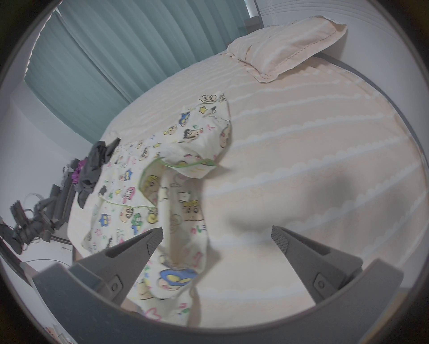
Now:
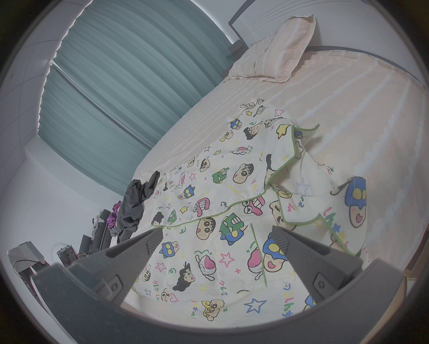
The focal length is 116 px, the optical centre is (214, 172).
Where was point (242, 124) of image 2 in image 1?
[188, 122]
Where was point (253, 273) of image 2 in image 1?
hidden
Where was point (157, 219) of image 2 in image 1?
[102, 192]
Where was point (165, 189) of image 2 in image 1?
[115, 162]
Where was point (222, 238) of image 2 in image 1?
[131, 227]
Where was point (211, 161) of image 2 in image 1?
[149, 152]
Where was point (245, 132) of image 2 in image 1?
[185, 133]
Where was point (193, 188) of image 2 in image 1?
[131, 173]
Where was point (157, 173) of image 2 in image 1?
[118, 140]
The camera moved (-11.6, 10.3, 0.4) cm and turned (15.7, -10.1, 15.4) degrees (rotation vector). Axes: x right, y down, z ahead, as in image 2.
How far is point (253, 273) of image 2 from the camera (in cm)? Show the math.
In image 1: hidden, so can't triangulate
Estimated depth: about 12.3 cm
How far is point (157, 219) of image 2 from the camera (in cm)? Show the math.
In image 1: (102, 192)
Lens distortion: too large to triangulate
Estimated depth: about 29.8 cm
